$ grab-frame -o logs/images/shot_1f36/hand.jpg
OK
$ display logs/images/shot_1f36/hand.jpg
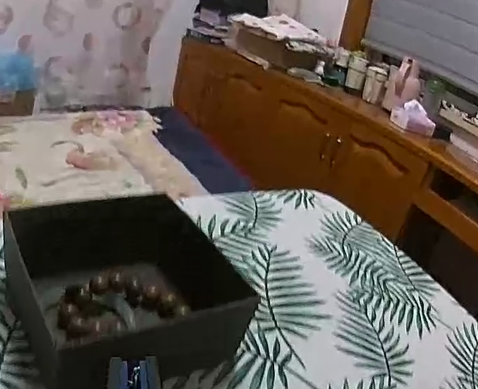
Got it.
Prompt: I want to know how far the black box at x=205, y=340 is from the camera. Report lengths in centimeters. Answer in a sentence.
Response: The distance from the camera to the black box at x=205, y=340 is 24.2 cm.

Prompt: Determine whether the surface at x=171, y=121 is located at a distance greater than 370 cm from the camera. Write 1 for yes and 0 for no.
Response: 0

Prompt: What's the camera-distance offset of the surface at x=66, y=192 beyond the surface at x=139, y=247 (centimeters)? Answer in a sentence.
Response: Relative to the surface at x=139, y=247, the surface at x=66, y=192 is further back by 61.9 cm.

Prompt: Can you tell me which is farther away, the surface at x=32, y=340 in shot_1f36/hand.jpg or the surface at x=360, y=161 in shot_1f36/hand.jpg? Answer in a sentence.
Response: Depth comparison of the surface at x=32, y=340 in shot_1f36/hand.jpg and the surface at x=360, y=161 in shot_1f36/hand.jpg: the farther is the surface at x=360, y=161 in shot_1f36/hand.jpg.

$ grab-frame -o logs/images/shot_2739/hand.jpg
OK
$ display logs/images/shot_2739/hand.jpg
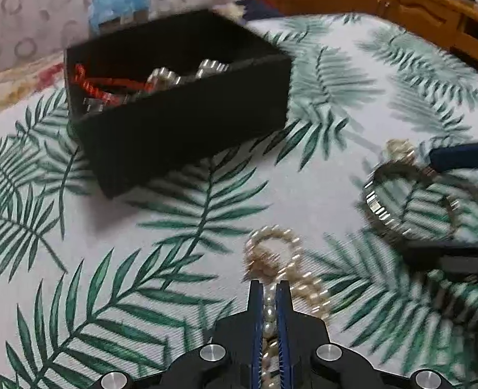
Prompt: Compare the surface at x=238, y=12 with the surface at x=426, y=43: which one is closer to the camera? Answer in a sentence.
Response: Between the surface at x=238, y=12 and the surface at x=426, y=43, the one closer to the camera is the surface at x=426, y=43.

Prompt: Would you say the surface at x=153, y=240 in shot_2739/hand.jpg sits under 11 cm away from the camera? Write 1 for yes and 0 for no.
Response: 0

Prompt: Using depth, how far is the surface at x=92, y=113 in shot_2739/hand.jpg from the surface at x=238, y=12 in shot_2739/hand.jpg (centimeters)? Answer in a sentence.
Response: Measured point to point, the surface at x=92, y=113 in shot_2739/hand.jpg and the surface at x=238, y=12 in shot_2739/hand.jpg are 133.8 cm apart.

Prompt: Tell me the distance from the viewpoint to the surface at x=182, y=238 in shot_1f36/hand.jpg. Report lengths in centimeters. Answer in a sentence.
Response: The photo places the surface at x=182, y=238 in shot_1f36/hand.jpg at a depth of 31.7 cm.

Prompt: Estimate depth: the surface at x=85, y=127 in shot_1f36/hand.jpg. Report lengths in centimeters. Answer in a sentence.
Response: The surface at x=85, y=127 in shot_1f36/hand.jpg is at a depth of 131.3 cm.

